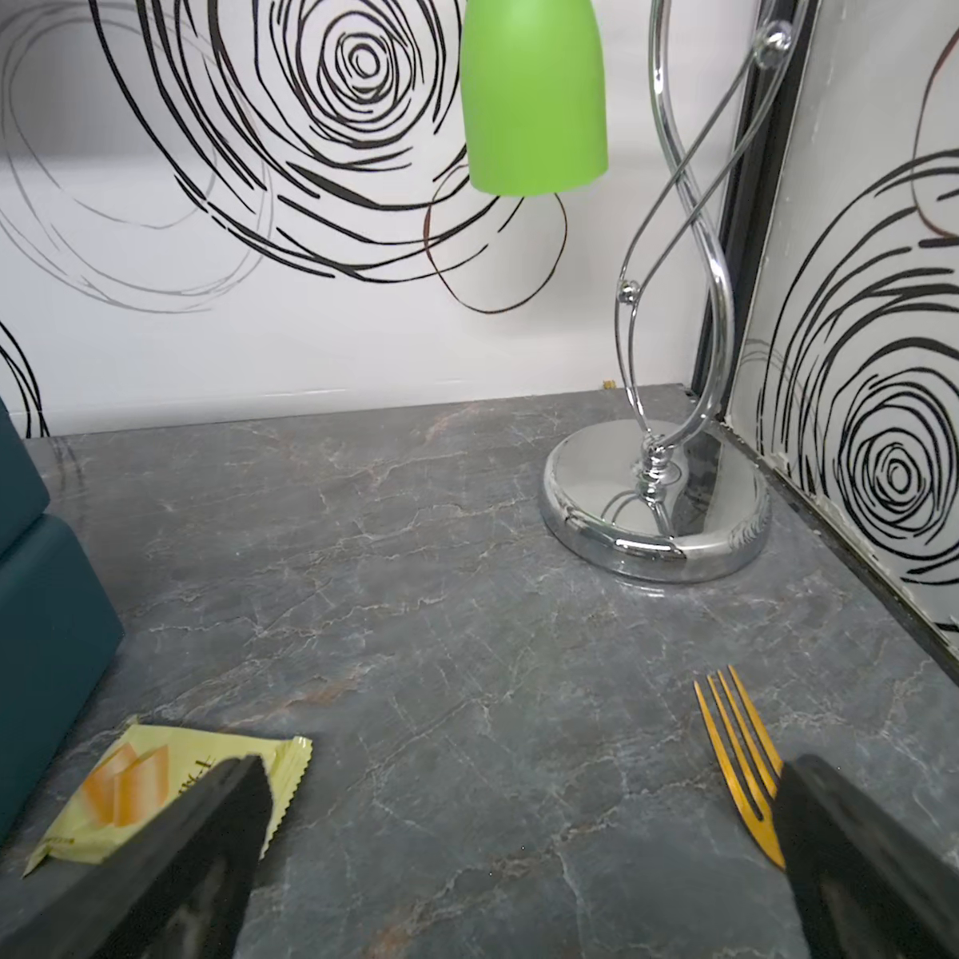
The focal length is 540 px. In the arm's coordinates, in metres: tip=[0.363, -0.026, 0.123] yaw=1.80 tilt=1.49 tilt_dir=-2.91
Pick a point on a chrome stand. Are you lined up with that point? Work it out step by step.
Chrome stand: pixel (657, 501)
Going straight down, the gripper lands: below the image
Gap right in the image: about 0.076 m
Gap up in the image: about 0.216 m
Image right, in the arm's axes = (cos(yaw), sin(yaw)) = (cos(1.80), sin(1.80)) = (-0.227, 0.974)
Image up, in the arm's axes = (-sin(yaw), cos(yaw)) = (-0.974, -0.227)
Move = gap right * image right + gap up * image up = 0.076 * (-0.227, 0.974) + 0.216 * (-0.974, -0.227) = (-0.228, 0.025) m
Target = tip + move = (0.363, -0.026) + (-0.228, 0.025) = (0.135, -0.001) m
Length of the move = sqrt((-0.228)^2 + 0.025^2) = 0.229 m
Lined up (within 0.02 m)? 0.229 >= 0.02, so no
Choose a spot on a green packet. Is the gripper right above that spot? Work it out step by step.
Green packet: pixel (156, 761)
Going straight down, the gripper lands: below the image
Gap right in the image: about -0.145 m
Gap up in the image: about 0.067 m
Image right, in the arm's axes = (cos(yaw), sin(yaw)) = (cos(1.80), sin(1.80)) = (-0.227, 0.974)
Image up, in the arm's axes = (-sin(yaw), cos(yaw)) = (-0.974, -0.227)
Move = gap right * image right + gap up * image up = -0.145 * (-0.227, 0.974) + 0.067 * (-0.974, -0.227) = (-0.032, -0.156) m
Target = tip + move = (0.363, -0.026) + (-0.032, -0.156) = (0.331, -0.182) m
Length of the move = sqrt((-0.032)^2 + (-0.156)^2) = 0.159 m
Lined up (within 0.02 m)? 0.159 >= 0.02, so no
